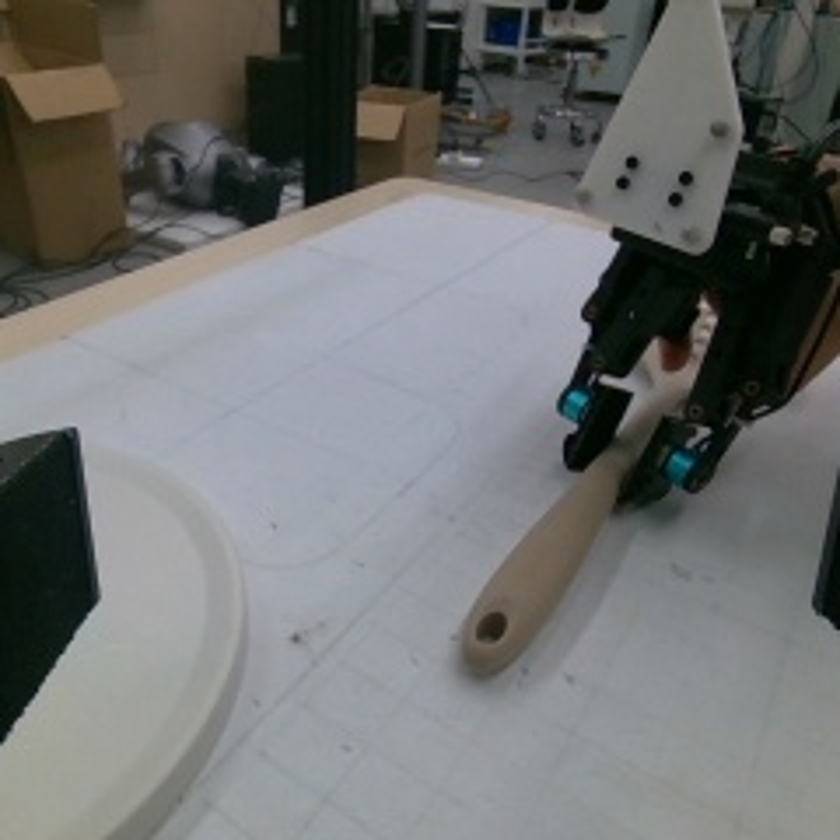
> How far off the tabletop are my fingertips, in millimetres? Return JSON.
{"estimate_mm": 131}
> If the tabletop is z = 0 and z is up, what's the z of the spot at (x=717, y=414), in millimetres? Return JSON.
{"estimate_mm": 53}
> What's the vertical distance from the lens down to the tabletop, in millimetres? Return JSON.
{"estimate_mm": 197}
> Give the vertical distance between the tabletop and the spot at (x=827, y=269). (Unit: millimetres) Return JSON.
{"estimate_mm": 108}
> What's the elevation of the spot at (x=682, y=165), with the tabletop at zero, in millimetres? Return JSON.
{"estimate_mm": 141}
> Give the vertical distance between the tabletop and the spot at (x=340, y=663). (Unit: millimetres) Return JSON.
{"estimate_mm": 0}
